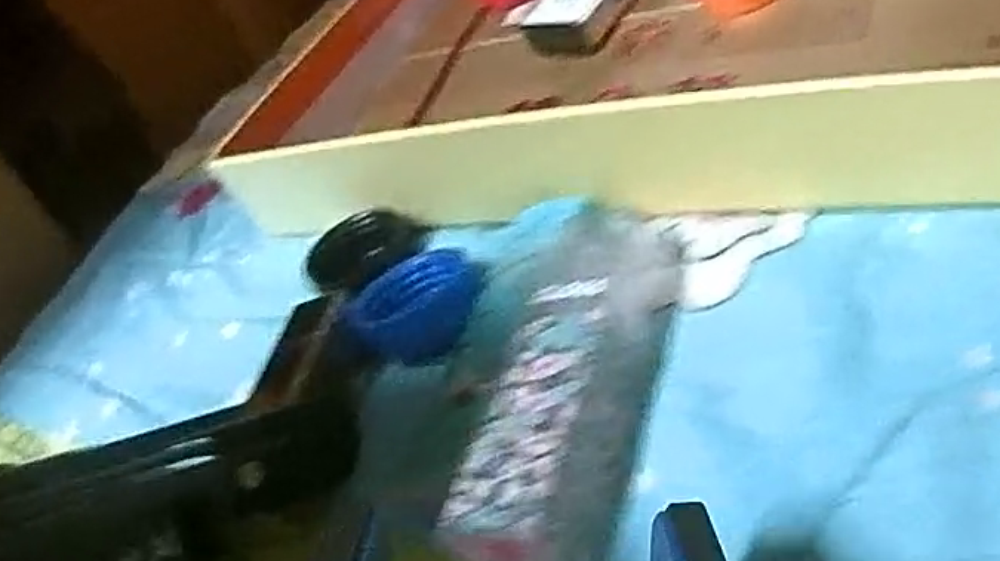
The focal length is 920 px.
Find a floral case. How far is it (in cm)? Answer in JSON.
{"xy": [560, 425], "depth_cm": 15.5}
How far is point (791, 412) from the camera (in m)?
0.158
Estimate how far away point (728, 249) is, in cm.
19.3
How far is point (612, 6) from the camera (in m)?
0.278
